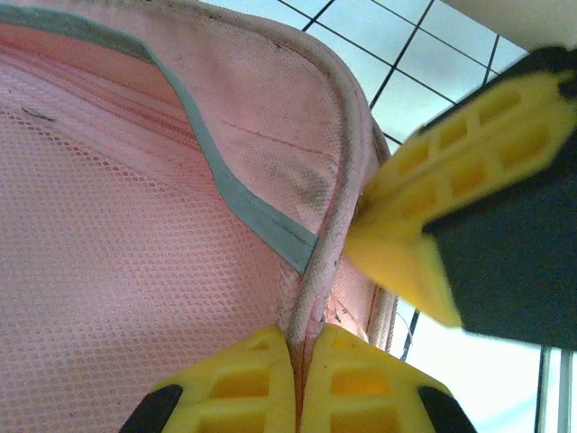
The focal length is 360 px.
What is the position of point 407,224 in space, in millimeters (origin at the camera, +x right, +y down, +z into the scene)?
(28, 1, 84)

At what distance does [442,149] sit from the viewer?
0.09 meters

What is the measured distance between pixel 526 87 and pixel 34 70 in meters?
0.20

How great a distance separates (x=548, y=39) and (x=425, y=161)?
577mm

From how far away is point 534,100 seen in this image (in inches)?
3.10

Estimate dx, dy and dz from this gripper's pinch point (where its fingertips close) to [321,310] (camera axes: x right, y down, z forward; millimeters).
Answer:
(7, -12, -6)

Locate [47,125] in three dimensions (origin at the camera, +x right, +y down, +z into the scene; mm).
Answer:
(-114, -44, 169)

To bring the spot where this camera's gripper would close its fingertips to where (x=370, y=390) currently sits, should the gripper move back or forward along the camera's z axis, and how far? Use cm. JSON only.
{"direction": "back", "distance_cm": 2.2}

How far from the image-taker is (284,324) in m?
0.09

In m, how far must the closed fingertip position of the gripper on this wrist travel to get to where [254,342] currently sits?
0.01

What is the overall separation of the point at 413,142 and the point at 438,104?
0.30 meters

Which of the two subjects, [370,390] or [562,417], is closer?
[370,390]

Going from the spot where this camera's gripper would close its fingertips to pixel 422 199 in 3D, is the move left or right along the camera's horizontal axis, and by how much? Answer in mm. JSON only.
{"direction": "right", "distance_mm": 32}

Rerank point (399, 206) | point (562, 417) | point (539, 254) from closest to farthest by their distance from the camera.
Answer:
point (539, 254), point (399, 206), point (562, 417)

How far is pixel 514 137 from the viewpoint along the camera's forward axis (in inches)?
2.97

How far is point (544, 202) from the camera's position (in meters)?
0.06

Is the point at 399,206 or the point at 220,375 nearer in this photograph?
the point at 220,375

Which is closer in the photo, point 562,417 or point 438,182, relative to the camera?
point 438,182

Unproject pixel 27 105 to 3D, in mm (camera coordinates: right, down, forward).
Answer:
(-125, -54, 170)

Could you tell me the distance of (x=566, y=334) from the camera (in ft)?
0.26

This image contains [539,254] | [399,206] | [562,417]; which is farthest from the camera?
[562,417]

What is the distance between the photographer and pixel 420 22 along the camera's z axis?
440 millimetres

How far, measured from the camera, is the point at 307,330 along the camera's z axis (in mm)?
85

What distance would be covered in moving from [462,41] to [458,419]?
505 mm

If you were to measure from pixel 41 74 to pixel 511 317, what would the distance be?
8.49 inches

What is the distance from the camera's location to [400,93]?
1.190 feet

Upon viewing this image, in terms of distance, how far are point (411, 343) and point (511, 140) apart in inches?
7.70
